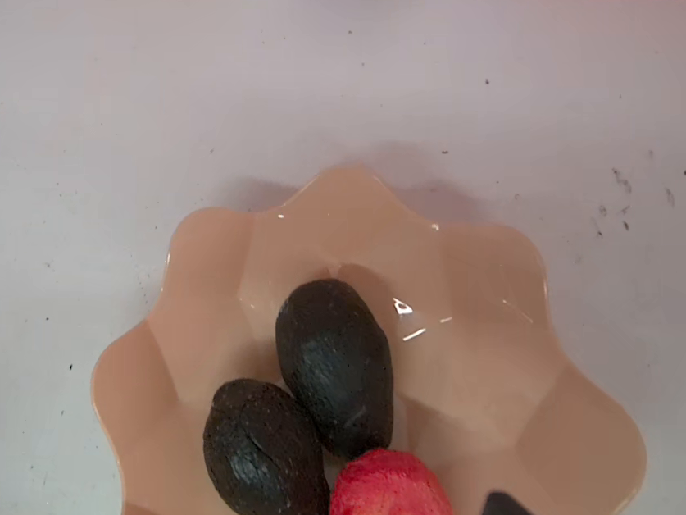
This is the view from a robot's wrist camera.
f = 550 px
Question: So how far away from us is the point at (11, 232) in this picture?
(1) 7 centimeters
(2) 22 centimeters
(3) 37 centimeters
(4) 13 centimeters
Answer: (3) 37 centimeters

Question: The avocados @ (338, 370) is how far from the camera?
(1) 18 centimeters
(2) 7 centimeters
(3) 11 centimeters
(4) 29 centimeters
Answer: (4) 29 centimeters

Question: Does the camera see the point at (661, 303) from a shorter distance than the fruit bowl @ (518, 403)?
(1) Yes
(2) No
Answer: (2) No

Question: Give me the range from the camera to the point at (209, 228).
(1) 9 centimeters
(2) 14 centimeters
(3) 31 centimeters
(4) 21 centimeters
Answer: (3) 31 centimeters

